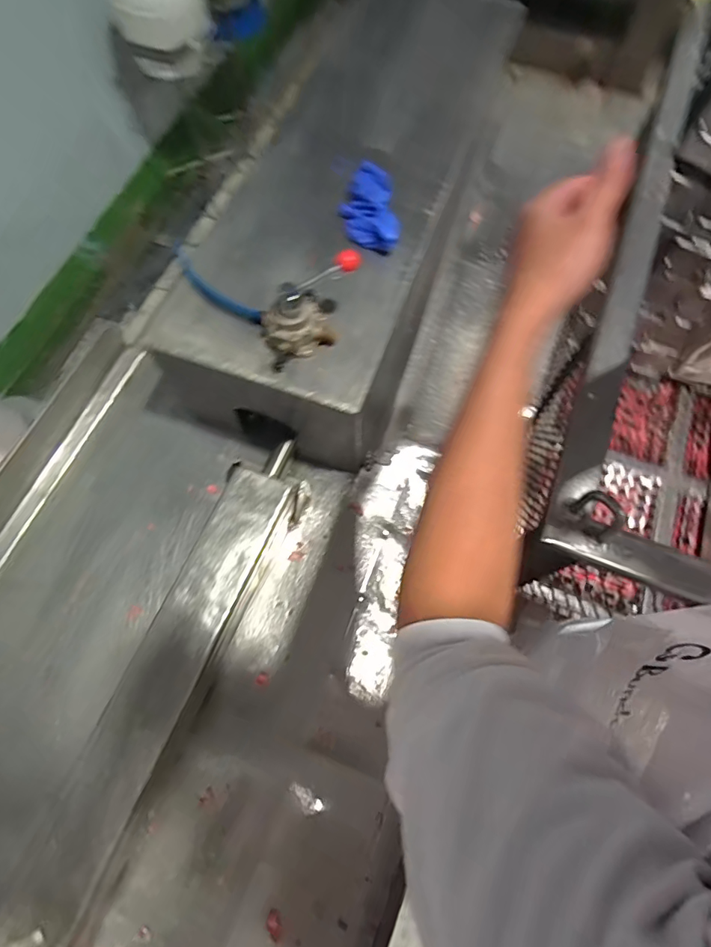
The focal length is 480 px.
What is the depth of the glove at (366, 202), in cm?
66.1
